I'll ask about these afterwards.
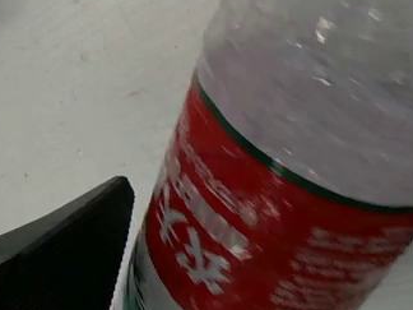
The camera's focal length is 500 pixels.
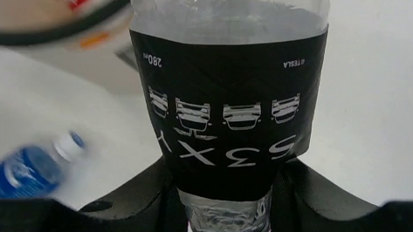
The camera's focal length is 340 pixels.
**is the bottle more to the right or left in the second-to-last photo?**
right

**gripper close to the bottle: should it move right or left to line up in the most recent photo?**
left

